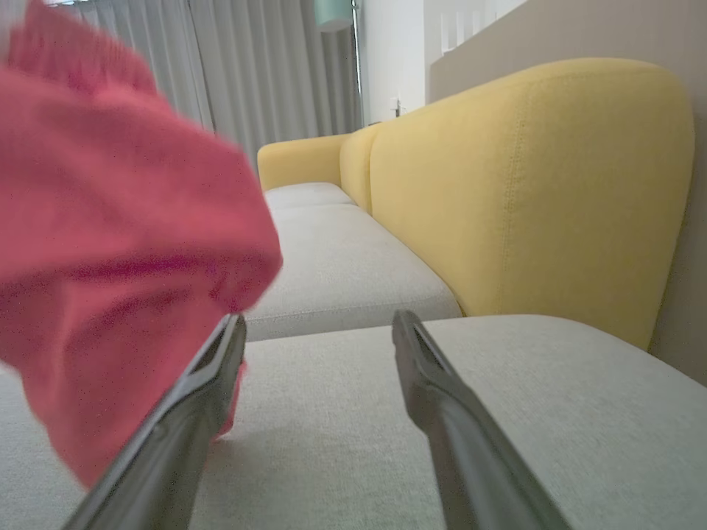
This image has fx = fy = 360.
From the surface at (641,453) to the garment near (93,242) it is 35.7 centimetres.
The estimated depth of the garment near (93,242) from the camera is 15.2 centimetres.
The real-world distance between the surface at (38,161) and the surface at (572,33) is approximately 101.3 centimetres.
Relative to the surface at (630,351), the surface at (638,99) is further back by 13.2 centimetres.
